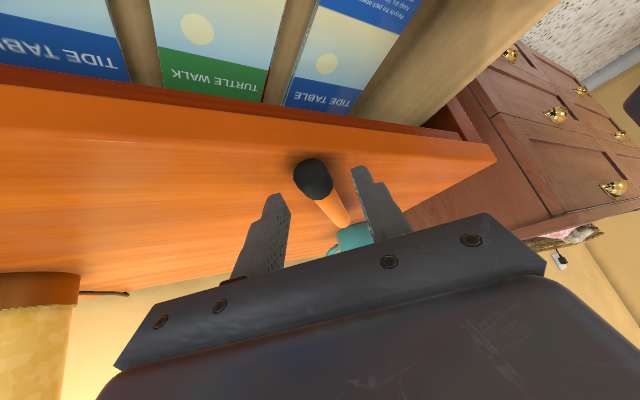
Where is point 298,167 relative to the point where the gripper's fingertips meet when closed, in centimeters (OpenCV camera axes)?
(-1.4, -1.7, -0.5)

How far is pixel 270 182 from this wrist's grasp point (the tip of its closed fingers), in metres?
0.04

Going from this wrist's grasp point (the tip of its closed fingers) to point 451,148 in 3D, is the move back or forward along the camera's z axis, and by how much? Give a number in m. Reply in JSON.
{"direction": "forward", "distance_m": 0.065}

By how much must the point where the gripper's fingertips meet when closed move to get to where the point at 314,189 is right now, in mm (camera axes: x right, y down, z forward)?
(-3, -2, -9)

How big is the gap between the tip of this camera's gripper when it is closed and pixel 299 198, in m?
0.06

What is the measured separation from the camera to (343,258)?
6.6 cm

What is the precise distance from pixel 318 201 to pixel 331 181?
0.02 meters

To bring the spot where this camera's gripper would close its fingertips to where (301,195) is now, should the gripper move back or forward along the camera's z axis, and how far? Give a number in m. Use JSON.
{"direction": "forward", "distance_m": 0.050}

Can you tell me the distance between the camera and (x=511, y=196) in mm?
424

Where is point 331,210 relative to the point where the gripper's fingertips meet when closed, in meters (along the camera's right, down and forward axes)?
(0.011, 0.014, 0.047)

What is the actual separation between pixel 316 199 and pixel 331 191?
15mm

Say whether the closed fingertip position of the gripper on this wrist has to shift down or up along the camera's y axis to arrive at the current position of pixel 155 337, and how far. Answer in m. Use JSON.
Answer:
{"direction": "down", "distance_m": 0.045}

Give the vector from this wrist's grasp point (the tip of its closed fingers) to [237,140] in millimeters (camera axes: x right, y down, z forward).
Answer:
(-44, -27, -32)

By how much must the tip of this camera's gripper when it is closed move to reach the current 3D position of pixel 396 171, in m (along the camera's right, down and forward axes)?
(0.071, -0.021, 0.053)

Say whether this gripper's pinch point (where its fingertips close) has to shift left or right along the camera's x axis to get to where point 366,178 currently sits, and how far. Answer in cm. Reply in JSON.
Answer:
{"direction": "right", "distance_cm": 2.7}

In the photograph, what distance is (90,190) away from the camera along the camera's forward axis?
127mm

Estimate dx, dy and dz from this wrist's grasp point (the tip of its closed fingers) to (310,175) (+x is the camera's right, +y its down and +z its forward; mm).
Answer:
(-6, -11, -9)

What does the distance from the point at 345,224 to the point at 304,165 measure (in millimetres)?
137

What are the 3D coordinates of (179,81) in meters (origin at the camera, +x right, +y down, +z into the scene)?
(-0.146, -0.123, 0.236)

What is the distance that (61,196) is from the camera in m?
0.13
